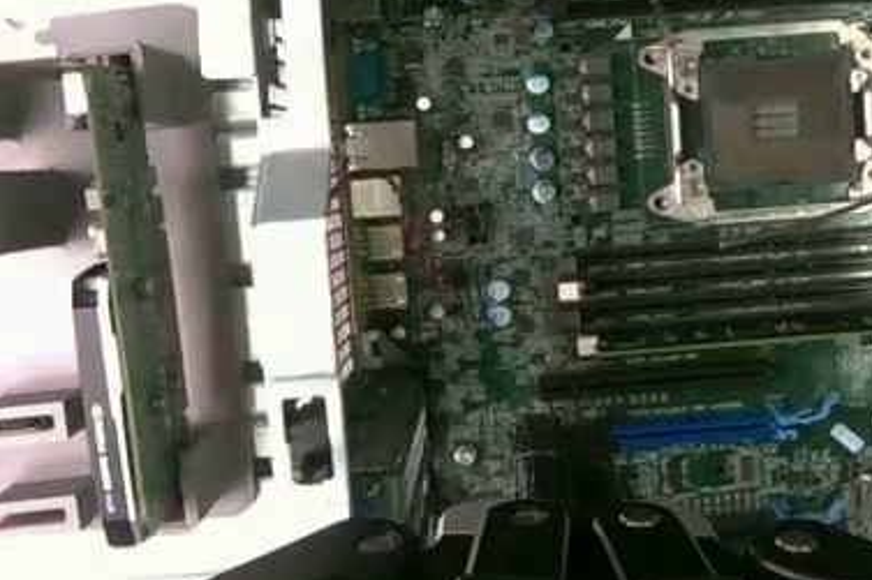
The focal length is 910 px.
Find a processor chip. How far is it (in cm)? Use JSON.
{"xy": [780, 114], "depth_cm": 35.1}
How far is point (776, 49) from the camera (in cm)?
35.2
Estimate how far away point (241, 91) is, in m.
0.370
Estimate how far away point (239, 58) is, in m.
0.215
